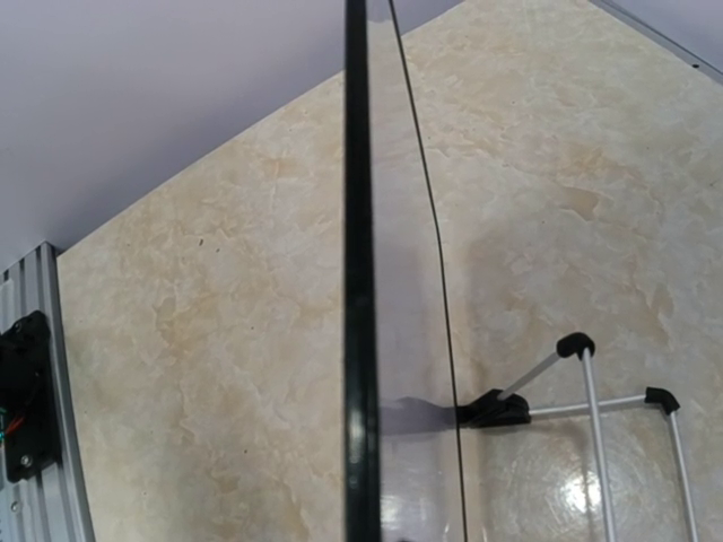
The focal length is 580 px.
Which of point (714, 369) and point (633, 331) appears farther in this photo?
point (633, 331)

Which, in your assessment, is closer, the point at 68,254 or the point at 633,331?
the point at 633,331

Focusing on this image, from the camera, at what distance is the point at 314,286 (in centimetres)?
51.4

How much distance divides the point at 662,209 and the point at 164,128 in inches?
21.92

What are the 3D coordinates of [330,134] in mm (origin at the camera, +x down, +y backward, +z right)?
(-147, -614, -28)

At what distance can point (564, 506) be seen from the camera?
0.350 metres

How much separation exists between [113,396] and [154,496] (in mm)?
119

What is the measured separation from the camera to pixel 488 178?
1.674 ft

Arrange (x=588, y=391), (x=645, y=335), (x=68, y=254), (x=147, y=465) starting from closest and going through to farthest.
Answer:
(x=588, y=391), (x=645, y=335), (x=147, y=465), (x=68, y=254)

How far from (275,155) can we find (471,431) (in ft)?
1.232

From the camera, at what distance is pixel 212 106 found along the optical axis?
27.01 inches

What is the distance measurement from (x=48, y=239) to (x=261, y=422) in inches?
17.63

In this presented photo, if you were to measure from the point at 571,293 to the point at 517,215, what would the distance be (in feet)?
0.288

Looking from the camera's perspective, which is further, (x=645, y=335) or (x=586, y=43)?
(x=586, y=43)

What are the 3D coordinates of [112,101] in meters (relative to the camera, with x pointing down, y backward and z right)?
(-0.197, -0.622, -0.281)

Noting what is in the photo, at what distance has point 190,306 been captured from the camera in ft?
1.820

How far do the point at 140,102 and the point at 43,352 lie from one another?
308 mm

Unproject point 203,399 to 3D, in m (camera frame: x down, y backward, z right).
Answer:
(0.113, -0.492, -0.134)

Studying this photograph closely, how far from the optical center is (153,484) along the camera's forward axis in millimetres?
463

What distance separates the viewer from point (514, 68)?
574 mm

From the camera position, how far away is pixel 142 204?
66.9cm

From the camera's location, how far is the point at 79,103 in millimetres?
605

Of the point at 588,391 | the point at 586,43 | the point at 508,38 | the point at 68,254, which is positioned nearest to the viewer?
the point at 588,391
